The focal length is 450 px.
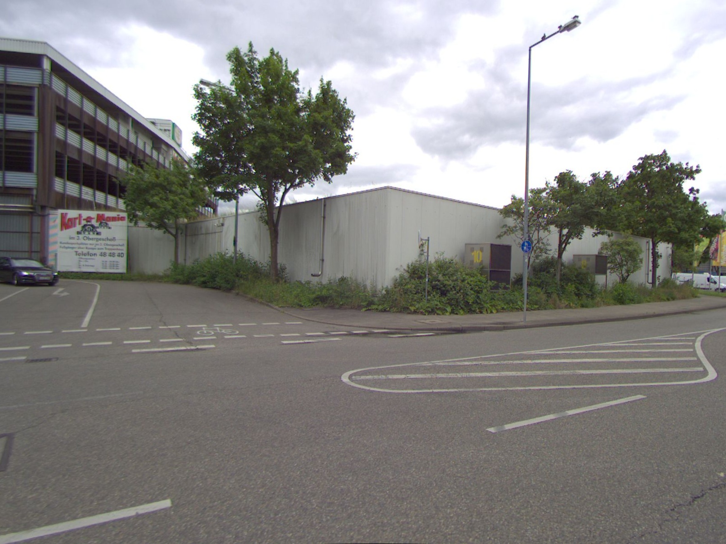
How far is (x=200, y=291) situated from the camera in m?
21.8

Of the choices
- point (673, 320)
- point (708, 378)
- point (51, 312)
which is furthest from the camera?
point (673, 320)

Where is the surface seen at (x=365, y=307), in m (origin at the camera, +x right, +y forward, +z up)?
(0.12, 16.74, -1.29)

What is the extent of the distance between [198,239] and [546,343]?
29.2m

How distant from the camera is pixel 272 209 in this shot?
2492 centimetres

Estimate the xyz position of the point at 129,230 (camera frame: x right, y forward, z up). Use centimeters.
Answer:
(-1842, 3612, 313)

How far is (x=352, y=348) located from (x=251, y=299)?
434 inches

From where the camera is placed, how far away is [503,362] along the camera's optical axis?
24.9ft

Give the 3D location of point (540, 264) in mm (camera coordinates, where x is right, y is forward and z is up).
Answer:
(9793, 24237, 415)

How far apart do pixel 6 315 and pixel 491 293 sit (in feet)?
54.5

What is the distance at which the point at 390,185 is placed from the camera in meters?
17.9

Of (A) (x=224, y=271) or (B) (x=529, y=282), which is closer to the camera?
(B) (x=529, y=282)

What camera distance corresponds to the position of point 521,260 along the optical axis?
19.5 meters

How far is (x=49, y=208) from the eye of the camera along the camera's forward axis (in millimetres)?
34888

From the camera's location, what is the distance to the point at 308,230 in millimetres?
22054

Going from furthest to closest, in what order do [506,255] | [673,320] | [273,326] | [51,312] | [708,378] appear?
[506,255]
[673,320]
[51,312]
[273,326]
[708,378]

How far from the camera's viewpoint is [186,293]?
20.5 metres

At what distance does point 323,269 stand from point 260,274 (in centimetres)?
403

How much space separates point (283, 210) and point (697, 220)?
27430 millimetres

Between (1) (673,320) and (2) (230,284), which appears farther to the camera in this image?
(2) (230,284)

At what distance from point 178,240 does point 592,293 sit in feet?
99.4

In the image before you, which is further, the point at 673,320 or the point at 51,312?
the point at 673,320

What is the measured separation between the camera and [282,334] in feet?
36.1
